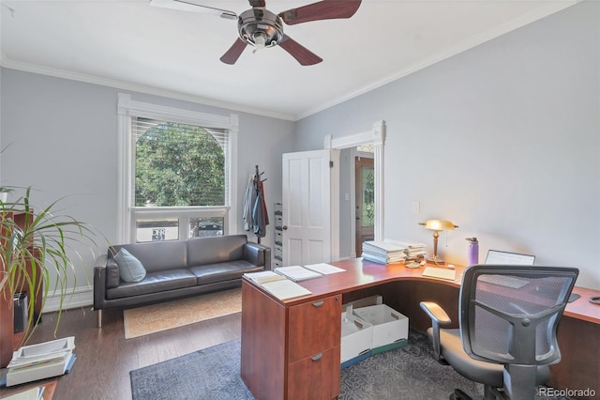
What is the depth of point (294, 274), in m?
2.01
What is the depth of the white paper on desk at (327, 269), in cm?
219.3
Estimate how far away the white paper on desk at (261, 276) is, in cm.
187.2
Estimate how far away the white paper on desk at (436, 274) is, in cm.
215.1
